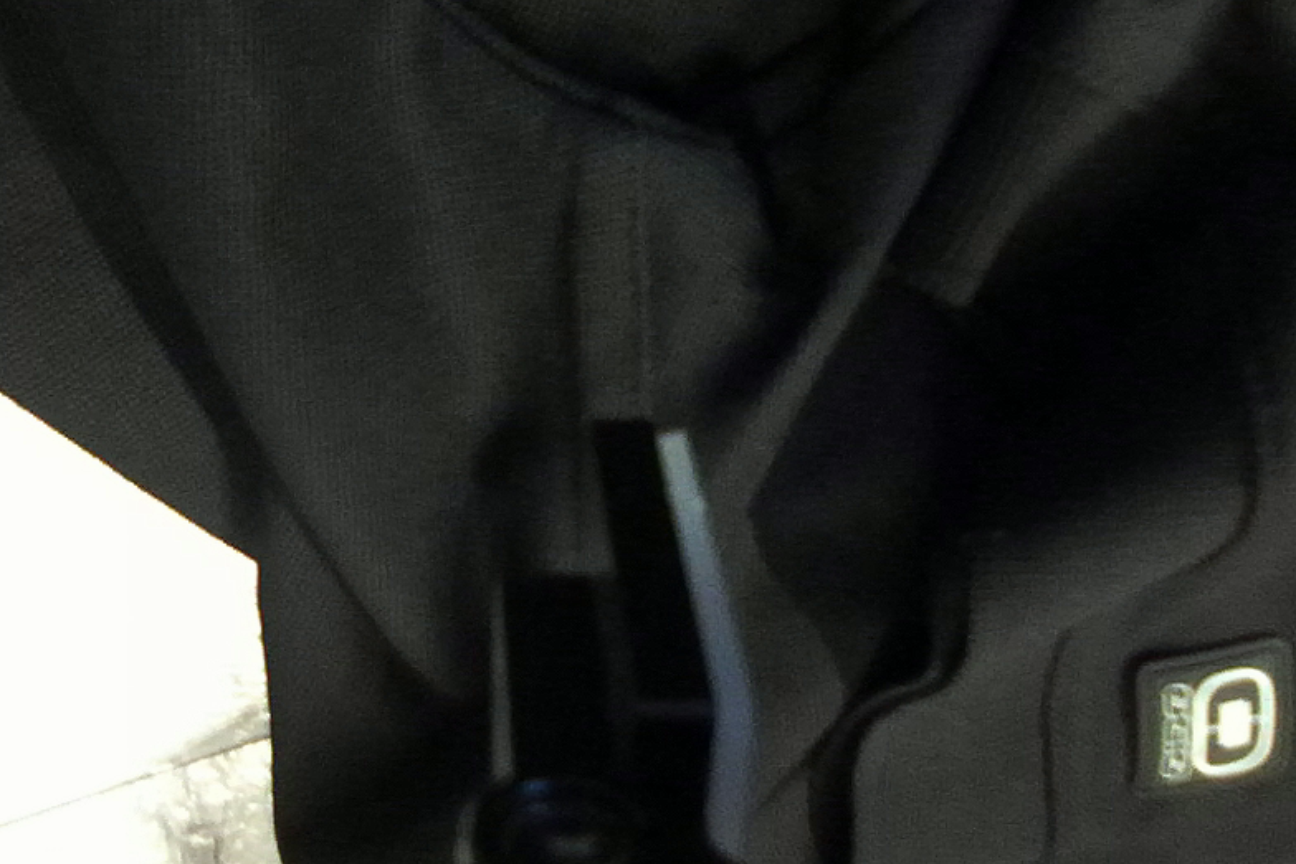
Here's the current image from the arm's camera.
What's the minimum gripper opening that fits around the small logo located at (1214, 696)?

2.1 cm

Can you estimate how far the dark cloth located at (1138, 52) is from the small logo located at (1214, 696)?

9.5 cm

Depth check: which is nearer the camera, the small logo located at (1214, 696) or the dark cloth located at (1138, 52)?

the dark cloth

